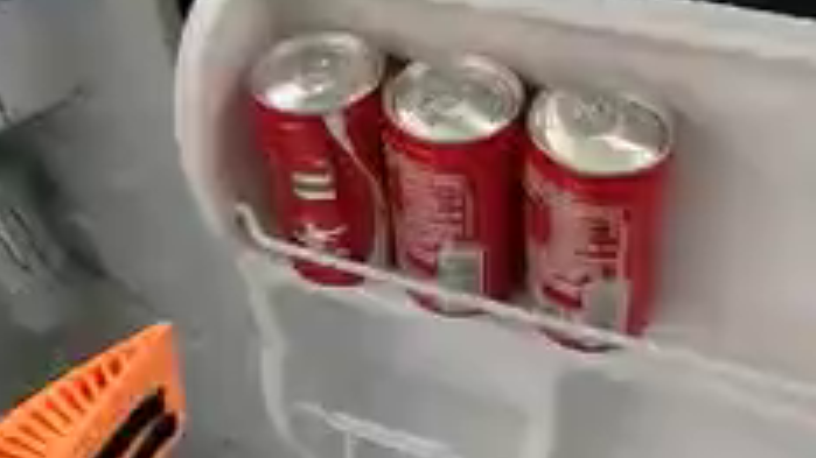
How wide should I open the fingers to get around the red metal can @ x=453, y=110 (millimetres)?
Around 48mm.
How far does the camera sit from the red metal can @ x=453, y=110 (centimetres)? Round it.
Around 31cm.
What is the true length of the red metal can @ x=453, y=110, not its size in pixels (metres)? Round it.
Around 0.10m.
